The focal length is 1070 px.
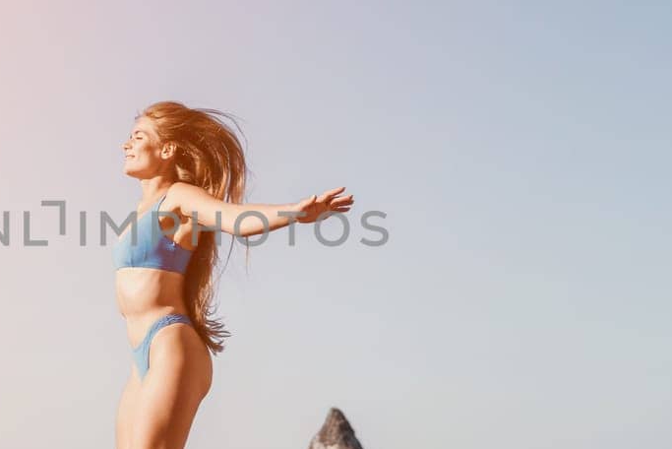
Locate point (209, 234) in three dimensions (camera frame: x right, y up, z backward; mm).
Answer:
(-706, -59, -5878)

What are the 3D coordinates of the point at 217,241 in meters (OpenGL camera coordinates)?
(-0.66, -0.10, -5.91)

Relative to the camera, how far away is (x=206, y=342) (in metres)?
5.85

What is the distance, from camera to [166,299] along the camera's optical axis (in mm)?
5616

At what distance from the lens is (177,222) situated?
221 inches

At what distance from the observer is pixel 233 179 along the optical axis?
20.0 feet

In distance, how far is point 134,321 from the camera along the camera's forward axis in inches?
224

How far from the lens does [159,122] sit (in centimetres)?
598

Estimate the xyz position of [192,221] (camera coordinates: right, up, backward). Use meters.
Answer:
(-0.76, 0.02, -5.55)

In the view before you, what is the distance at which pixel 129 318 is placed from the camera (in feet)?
18.8

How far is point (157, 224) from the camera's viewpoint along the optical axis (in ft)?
18.5

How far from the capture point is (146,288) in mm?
5609
